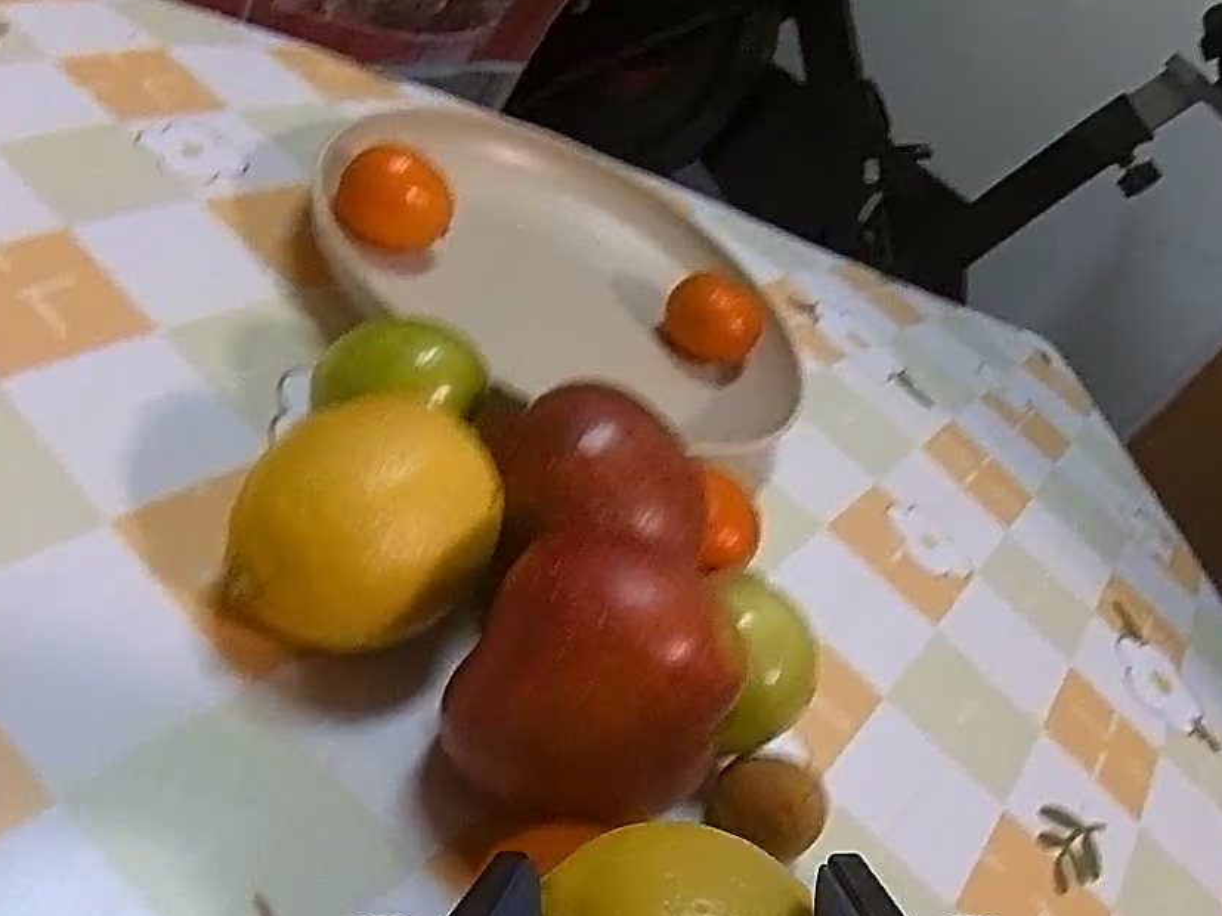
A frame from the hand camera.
Prompt: If only the right half of the picture were kept, would the green apple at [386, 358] be cropped out?
Response: yes

Prompt: Suppose you stand behind the camera facing the same way. Which shoulder, left or right, is the green apple farther from?
Response: right

